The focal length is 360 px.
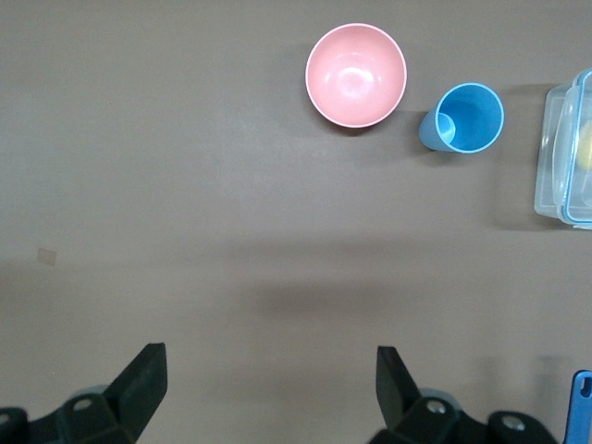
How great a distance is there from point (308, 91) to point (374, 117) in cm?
9.8

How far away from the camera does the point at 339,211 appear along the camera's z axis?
0.55 m

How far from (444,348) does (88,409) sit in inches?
22.53

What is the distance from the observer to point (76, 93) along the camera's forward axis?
0.54 meters

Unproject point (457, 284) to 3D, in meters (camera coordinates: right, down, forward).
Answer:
(0.250, 0.096, 0.560)

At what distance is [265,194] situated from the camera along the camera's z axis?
1.800 ft

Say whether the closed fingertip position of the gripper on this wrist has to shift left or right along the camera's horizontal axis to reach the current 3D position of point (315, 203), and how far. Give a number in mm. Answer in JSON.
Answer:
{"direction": "right", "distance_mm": 38}

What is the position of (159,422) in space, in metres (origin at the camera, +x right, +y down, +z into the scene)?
(-0.231, 0.331, 0.590)

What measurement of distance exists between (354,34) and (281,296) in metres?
0.39

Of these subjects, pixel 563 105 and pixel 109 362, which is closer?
pixel 563 105

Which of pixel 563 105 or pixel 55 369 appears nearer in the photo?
pixel 563 105

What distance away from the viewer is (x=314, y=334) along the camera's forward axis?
1.873 ft

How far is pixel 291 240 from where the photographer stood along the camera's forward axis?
1.822 feet

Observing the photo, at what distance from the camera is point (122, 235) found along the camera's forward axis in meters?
0.56

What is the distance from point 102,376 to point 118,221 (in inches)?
10.24

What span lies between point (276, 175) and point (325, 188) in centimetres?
7.7

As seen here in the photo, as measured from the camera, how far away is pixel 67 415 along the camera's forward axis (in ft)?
0.33

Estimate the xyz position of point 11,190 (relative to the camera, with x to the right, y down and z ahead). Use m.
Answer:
(-0.447, -0.052, 0.552)

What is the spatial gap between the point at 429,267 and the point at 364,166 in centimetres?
18.8

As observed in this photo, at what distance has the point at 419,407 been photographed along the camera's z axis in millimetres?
104

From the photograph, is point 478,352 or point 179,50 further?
point 478,352

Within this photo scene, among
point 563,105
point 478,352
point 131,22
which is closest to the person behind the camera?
point 563,105

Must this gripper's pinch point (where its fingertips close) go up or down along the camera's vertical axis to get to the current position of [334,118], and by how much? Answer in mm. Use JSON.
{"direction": "up", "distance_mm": 204}

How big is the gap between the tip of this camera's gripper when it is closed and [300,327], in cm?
42.0

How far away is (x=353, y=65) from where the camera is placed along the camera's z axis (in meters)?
0.51

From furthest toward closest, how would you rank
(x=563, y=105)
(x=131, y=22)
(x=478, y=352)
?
1. (x=478, y=352)
2. (x=131, y=22)
3. (x=563, y=105)

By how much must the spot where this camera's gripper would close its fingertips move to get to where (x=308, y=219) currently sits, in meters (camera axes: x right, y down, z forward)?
(0.026, -0.066, 0.388)
